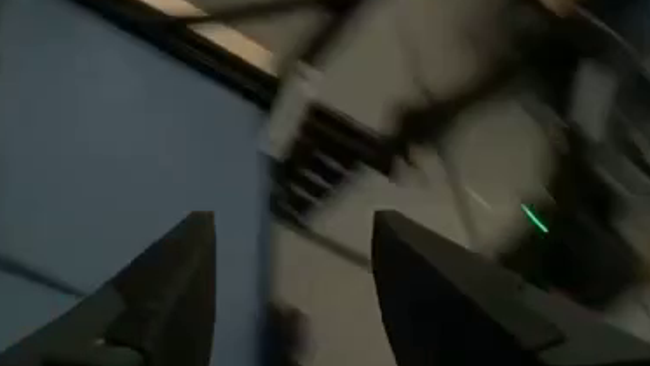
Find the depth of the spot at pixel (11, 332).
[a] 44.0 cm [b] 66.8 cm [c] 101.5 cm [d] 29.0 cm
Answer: [a] 44.0 cm
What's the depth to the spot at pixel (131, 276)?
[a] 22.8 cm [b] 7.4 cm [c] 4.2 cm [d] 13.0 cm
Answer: [b] 7.4 cm
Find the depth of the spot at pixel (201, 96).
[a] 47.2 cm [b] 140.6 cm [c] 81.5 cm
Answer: [c] 81.5 cm
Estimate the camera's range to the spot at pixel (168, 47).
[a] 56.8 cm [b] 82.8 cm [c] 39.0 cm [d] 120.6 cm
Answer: [b] 82.8 cm
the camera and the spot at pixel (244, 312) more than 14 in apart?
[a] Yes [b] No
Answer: [a] Yes
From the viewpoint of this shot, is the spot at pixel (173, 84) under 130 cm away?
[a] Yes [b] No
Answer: [a] Yes
